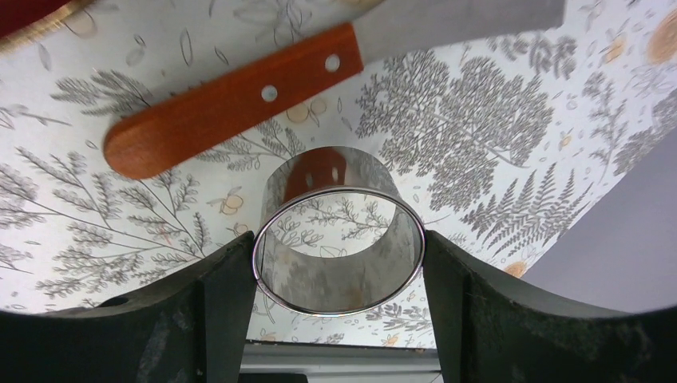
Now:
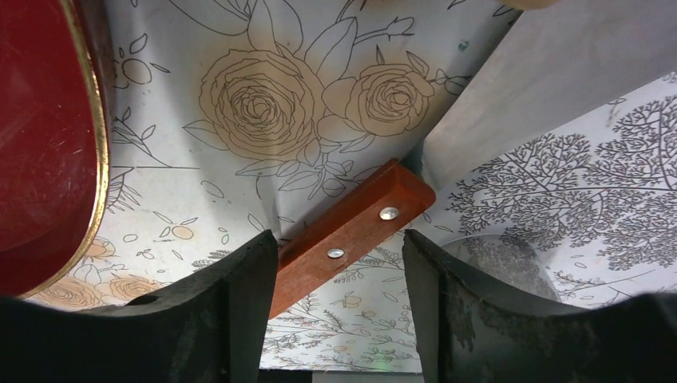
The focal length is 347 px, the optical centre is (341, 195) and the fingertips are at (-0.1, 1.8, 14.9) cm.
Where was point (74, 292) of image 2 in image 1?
out of view
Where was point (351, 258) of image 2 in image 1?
[270, 110]
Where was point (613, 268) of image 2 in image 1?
[431, 207]
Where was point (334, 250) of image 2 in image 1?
[269, 87]
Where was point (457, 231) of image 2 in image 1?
[354, 131]
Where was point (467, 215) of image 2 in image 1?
[366, 115]
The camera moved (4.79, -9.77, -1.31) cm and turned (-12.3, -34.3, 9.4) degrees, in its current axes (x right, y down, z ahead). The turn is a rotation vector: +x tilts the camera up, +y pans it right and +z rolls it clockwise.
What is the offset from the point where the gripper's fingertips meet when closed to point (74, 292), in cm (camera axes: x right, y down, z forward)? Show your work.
Match in image 1: out of view, so can't triangulate
Depth ≈ 18.9 cm
Right of the camera ≈ -14.8 cm
Down from the camera ≈ 5.4 cm
From the fingertips = (right, down, depth) - fingertips = (-14.8, 5.4, 18.9) - (-0.1, 1.8, 14.9) = (-14.7, 3.6, 4.0) cm
Would the fingertips close on that exact spot? no
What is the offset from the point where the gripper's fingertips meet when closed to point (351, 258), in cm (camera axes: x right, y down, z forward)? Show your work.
Match in image 1: (270, 110)
Lens distortion: small
With the camera's turn undone = (270, 110) rotated by (12.3, 34.3, -9.4) degrees = (467, 13)
Parallax in y = 13 - 258 = -245 px
Pixels from centre = 13 - 195 = -182 px
Depth = (focal length · move down - pixels from centre · move ahead) / parallax = (347 · (-9.77) - (-182) · (-1.31)) / (-245) = (-3390.19 - 238.42) / (-245) = -3628.61 / (-245) = 14.8 cm
Right of the camera = (x - centre x) · depth / focal length = (351 - 341) · 14.8 / 347 = 0.4 cm
Down from the camera = (y - centre y) · depth / focal length = (258 - 195) · 14.8 / 347 = 2.7 cm
From the fingertips = (right, down, depth) - fingertips = (0.4, 2.7, 14.8) - (-0.1, 1.8, 14.9) = (0.5, 0.9, -0.1) cm
Would the fingertips close on that exact spot? yes
